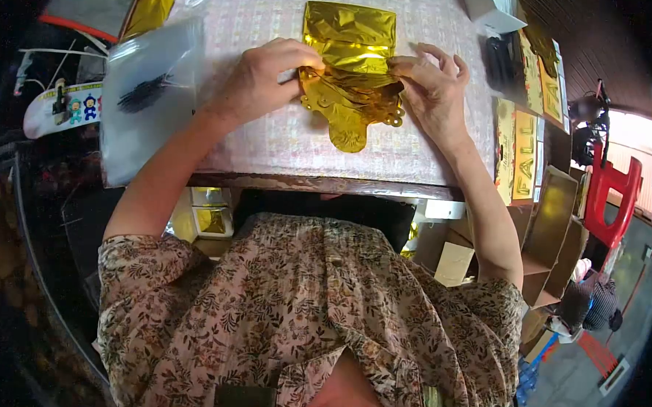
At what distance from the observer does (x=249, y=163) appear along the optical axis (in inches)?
11.43

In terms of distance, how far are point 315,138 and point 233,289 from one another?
215 millimetres

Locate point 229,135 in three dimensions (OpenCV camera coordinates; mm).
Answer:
(-133, -96, 285)

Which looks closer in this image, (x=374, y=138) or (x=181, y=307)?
(x=181, y=307)

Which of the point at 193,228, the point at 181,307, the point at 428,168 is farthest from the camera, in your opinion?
the point at 193,228

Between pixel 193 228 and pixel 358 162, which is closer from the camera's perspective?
pixel 358 162

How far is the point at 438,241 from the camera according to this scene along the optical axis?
3.239 ft

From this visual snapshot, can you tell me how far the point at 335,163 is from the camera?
0.300 meters

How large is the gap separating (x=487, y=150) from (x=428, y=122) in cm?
14.8

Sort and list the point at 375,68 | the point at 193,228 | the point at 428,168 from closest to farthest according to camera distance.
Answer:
the point at 375,68 < the point at 428,168 < the point at 193,228

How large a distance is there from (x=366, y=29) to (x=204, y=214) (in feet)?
3.233

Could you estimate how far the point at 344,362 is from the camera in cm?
17.7

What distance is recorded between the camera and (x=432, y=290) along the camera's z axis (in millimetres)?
306

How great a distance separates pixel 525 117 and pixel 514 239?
0.242 meters

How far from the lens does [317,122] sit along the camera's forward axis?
29.0 cm

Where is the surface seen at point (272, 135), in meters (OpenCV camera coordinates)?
(-0.072, -0.092, 0.288)

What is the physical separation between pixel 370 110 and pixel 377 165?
3.30 inches

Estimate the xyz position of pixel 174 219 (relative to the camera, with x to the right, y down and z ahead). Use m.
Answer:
(-0.615, 0.062, 0.768)

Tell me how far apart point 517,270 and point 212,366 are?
410 mm

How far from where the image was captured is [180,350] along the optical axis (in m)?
0.135

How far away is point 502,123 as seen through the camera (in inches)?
11.26

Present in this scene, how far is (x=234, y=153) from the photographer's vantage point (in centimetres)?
28.7
